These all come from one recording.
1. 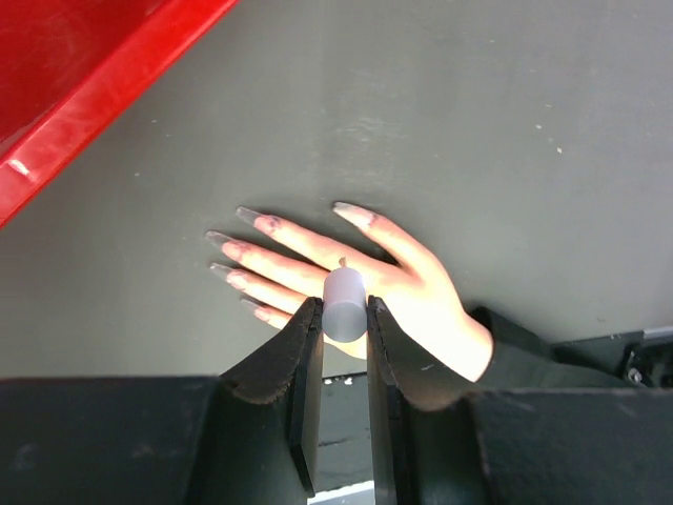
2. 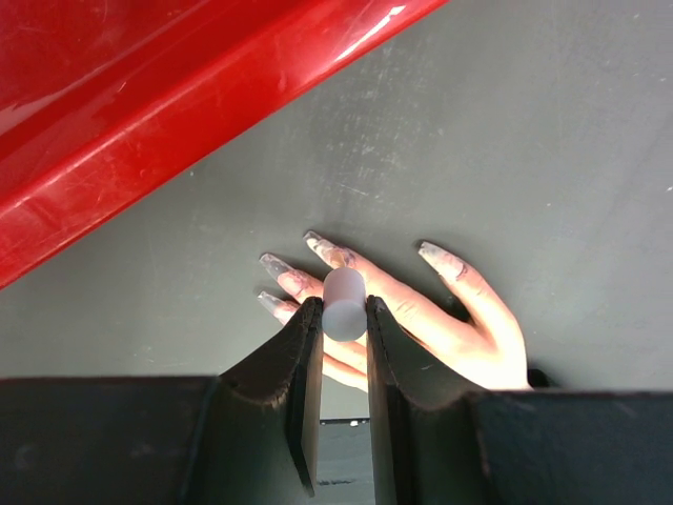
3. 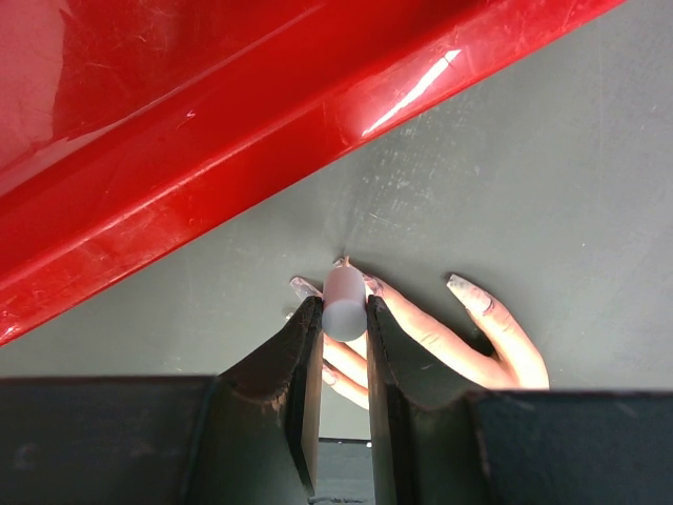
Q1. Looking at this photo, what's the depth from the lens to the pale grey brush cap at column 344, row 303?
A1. Somewhere near 13.3 cm.

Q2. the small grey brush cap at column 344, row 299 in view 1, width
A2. Probably around 1.3 cm.

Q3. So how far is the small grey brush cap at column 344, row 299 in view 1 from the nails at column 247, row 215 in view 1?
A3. It comes to 12.2 cm.

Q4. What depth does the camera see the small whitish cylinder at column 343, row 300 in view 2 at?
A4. Maybe 13.3 cm.

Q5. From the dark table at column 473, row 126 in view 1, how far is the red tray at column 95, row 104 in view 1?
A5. 21.8 cm

